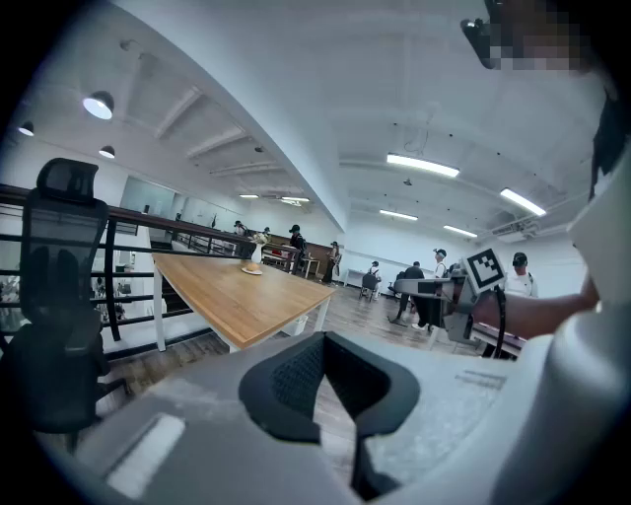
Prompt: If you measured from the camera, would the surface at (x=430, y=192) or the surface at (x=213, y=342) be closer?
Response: The surface at (x=213, y=342) is nearer.

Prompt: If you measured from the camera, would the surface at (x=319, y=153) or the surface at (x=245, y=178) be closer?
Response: That would be the surface at (x=319, y=153).

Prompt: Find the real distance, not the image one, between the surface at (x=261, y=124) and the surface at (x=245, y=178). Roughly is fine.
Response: ~5.3m

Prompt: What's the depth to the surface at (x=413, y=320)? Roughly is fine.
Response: The surface at (x=413, y=320) sits about 3.1m away.

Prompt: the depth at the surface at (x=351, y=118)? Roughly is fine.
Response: Around 2.1m.

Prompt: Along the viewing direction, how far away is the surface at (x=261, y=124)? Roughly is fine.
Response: About 1.2m.

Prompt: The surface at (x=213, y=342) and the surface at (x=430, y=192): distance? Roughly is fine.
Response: Roughly 5.4m.

